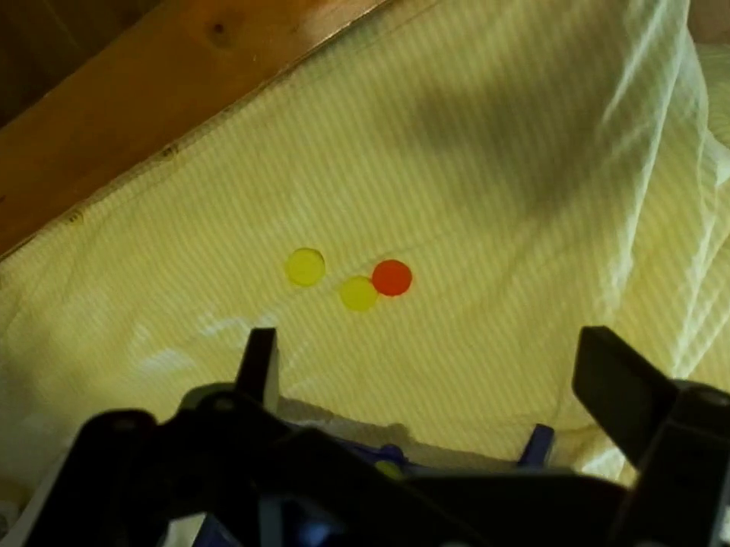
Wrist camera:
> Where along the depth axis is the surface at column 624, row 450, counting from the camera, in centimetres? Answer in a sentence.
The surface at column 624, row 450 has a depth from the camera of 13.9cm.
> How far off is the red disc seen at column 391, row 276 from whoever took this picture, in centimetres? Answer in a sentence.
From where the picture was taken, the red disc seen at column 391, row 276 is about 46.4cm away.
> Tell me the distance from the viewpoint to the surface at column 413, row 311. Give it in centimetres. Answer in a sentence.
Seen from the camera, the surface at column 413, row 311 lies at a depth of 47.6cm.
> How far is the surface at column 5, row 77 from me, looking through this camera, in centimetres? Answer in a sentence.
The distance between the lens and the surface at column 5, row 77 is 124.2cm.
> How far does the surface at column 585, row 93 lie from the point of view of this shot, in centimetres? Answer in a sentence.
The depth of the surface at column 585, row 93 is 37.9cm.
> Quick one: depth of the surface at column 322, row 130, in centimetres? Answer in a sentence.
Seen from the camera, the surface at column 322, row 130 lies at a depth of 41.8cm.
> Camera-to-surface at column 109, row 90 range, in centimetres? Answer in a sentence.
The estimated depth of the surface at column 109, row 90 from the camera is 32.9cm.
